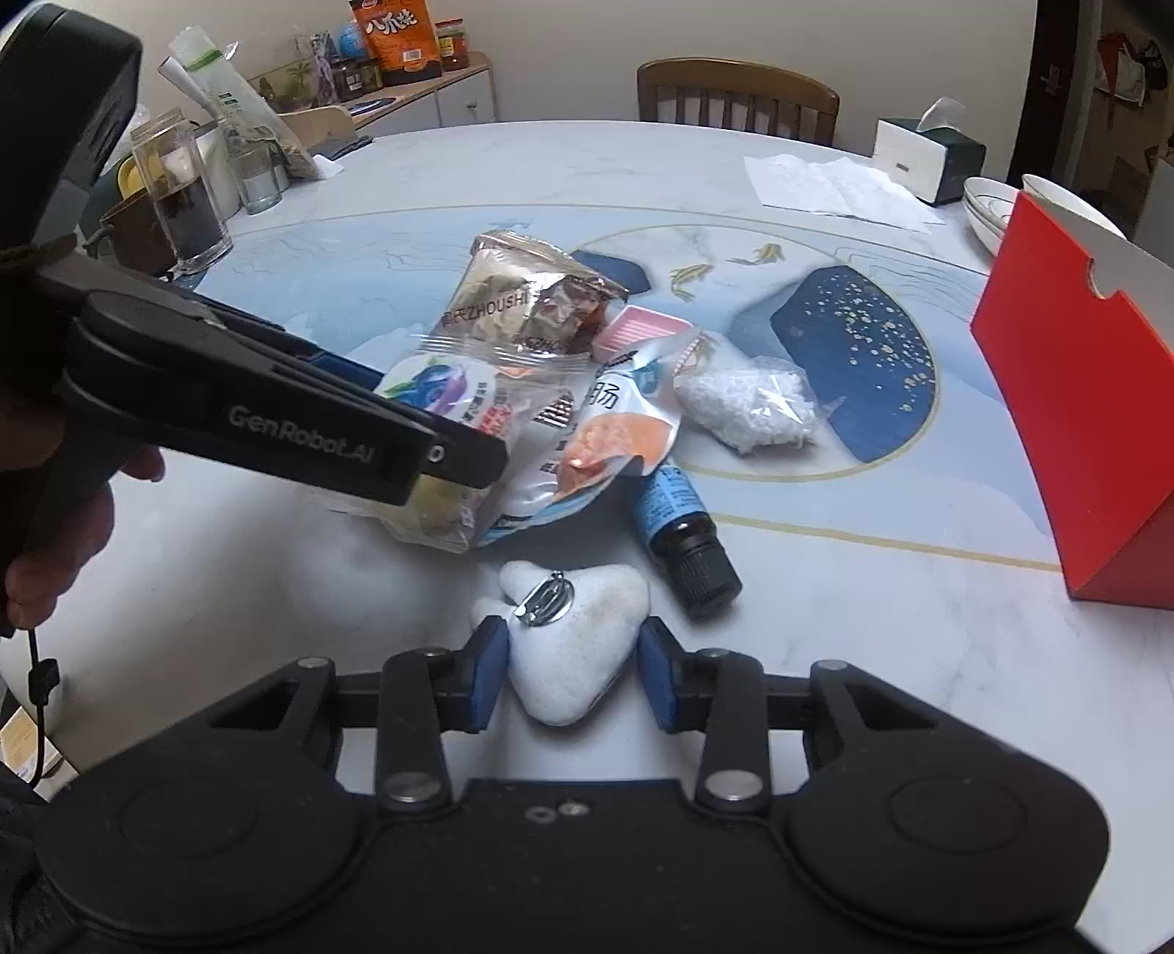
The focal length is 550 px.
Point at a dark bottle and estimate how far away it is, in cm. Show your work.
Position in the image: (679, 531)
Edge pixels: (647, 477), (722, 608)
Size in pixels = √((722 − 647)² + (608 − 477)²) = 151 px
Real size ≈ 5.3 cm
Depth = focal length × real size ÷ size in pixels = 550 × 5.3 ÷ 151 = 19.3 cm
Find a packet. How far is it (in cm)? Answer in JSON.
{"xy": [523, 293], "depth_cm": 22.7}
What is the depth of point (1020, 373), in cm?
22.6
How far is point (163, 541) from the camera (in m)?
0.221
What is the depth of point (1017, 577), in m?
0.179
